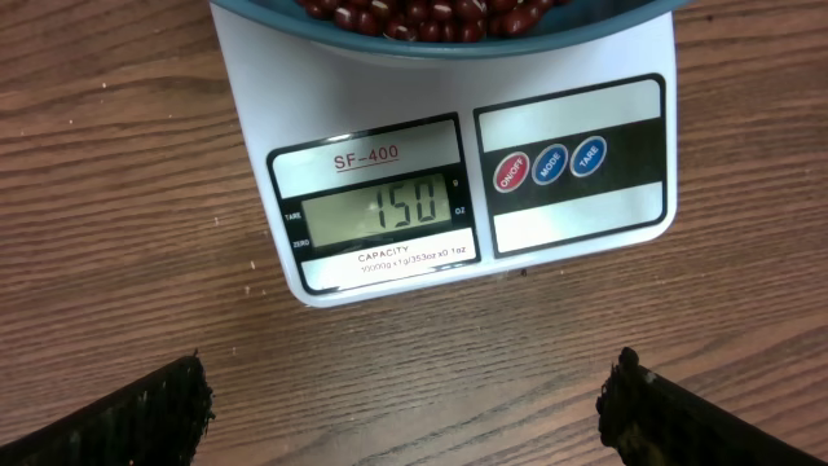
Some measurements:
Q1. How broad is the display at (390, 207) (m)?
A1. 0.017 m.

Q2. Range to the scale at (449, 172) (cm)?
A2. 15.1 cm.

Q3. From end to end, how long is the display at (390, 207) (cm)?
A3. 5.1 cm.

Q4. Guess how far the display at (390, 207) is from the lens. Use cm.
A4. 15.4 cm.

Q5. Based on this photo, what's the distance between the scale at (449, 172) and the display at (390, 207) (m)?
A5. 0.025 m.

